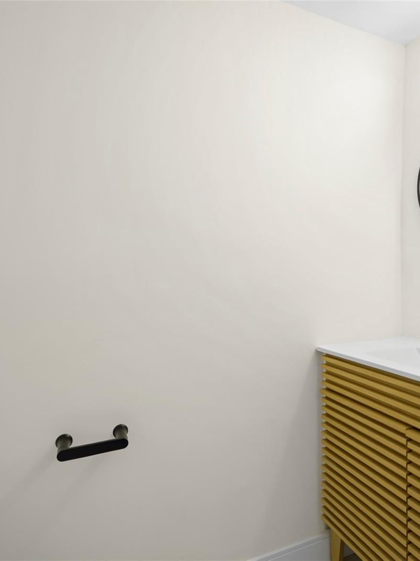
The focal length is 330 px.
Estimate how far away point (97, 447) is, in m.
0.90
